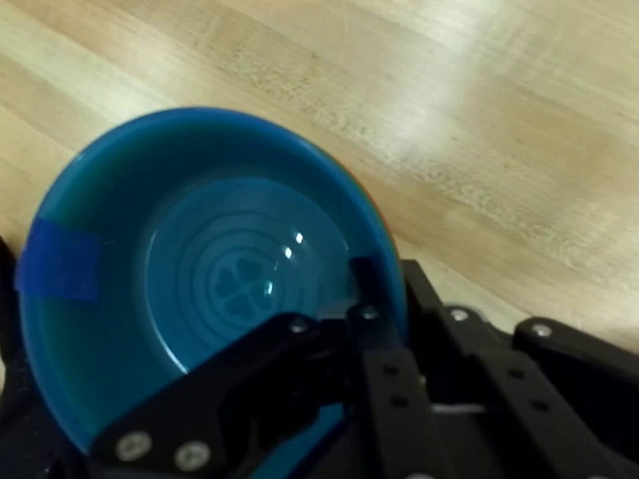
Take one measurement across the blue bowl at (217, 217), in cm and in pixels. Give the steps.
True size ≈ 12.3 cm
Edge pixels: (22, 317), (365, 192)
Size in pixels = √((365 − 22)² + (317 − 192)²) = 365 px
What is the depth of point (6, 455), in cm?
28.4
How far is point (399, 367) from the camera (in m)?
0.097
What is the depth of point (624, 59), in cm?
19.1
